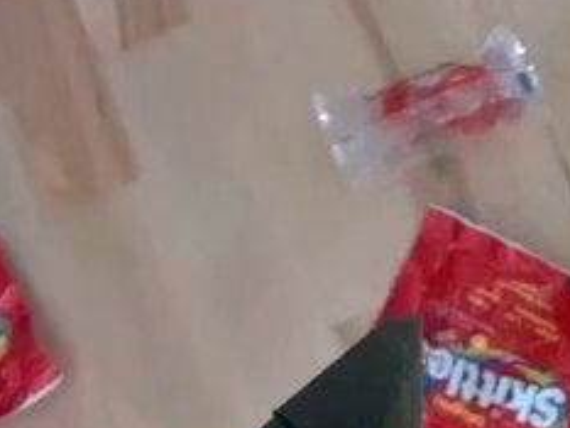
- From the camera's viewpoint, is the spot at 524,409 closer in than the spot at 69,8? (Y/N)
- Y
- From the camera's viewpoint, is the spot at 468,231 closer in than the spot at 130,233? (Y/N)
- Y
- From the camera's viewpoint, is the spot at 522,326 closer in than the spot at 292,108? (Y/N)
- Y
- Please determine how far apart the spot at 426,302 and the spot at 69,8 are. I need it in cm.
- 18.0 centimetres
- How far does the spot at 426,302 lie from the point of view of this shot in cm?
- 27.6 centimetres
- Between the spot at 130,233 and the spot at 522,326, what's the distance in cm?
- 14.9 centimetres
